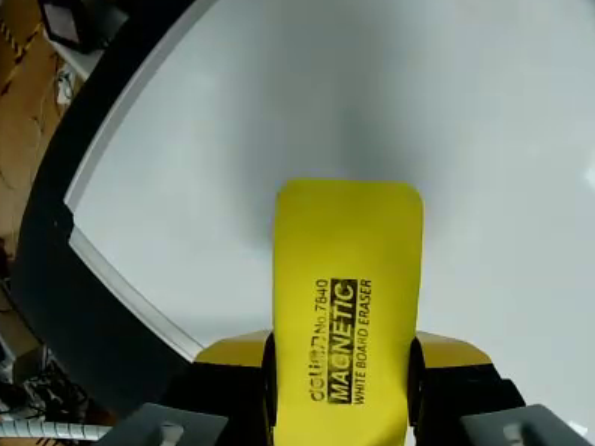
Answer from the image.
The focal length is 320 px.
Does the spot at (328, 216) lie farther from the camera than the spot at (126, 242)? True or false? false
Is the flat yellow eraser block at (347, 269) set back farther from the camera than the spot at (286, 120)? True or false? false
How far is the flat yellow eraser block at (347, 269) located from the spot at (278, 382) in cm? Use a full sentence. The segment joining the flat yellow eraser block at (347, 269) and the spot at (278, 382) has a length of 4.5 centimetres.
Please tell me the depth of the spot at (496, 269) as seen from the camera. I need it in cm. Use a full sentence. The z-distance from the camera to the spot at (496, 269) is 16.8 centimetres.
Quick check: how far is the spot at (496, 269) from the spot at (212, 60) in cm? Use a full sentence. The estimated distance from the spot at (212, 60) to the spot at (496, 269) is 22.4 centimetres.
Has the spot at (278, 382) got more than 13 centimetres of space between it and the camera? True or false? false
